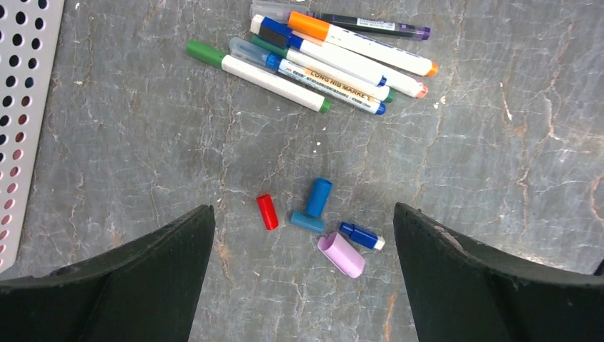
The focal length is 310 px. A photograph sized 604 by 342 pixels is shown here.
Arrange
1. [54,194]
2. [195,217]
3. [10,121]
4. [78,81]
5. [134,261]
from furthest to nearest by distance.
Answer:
[54,194]
[78,81]
[10,121]
[195,217]
[134,261]

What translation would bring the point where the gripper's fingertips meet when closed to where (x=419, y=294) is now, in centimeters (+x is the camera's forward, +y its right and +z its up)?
(-3.5, 4.4, -2.7)

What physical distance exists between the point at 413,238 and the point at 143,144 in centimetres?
24.0

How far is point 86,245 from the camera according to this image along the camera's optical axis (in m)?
0.287

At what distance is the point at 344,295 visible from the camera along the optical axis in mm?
296

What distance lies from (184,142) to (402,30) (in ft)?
0.656

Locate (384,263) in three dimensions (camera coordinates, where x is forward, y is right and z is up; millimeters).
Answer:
(289, 73, -86)

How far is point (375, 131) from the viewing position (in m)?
0.263

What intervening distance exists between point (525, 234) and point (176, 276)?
305 mm

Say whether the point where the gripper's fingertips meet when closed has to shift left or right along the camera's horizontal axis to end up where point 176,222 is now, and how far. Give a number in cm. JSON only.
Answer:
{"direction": "left", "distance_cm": 4.7}

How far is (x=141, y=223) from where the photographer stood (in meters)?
0.281

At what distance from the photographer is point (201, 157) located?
268mm

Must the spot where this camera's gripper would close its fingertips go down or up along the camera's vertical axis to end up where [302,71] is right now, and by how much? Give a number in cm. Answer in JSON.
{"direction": "up", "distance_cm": 9.8}

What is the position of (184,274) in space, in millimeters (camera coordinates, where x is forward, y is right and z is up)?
(111, -44, -37)

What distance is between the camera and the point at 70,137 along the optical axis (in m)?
0.265

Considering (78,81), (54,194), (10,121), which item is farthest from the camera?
(54,194)

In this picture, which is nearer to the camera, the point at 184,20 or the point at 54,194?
the point at 184,20

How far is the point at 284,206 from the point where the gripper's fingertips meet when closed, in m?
0.130

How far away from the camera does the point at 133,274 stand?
79 mm

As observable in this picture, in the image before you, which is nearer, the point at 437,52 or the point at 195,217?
the point at 195,217

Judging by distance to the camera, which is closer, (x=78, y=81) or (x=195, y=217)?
(x=195, y=217)

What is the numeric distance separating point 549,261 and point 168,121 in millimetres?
371

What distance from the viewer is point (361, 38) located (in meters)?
0.236

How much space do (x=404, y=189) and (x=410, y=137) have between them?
1.85 inches

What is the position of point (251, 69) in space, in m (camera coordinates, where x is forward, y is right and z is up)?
(0.244, -0.044, 0.081)

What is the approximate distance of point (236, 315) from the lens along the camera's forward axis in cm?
30.2

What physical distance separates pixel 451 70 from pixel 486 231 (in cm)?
14.9
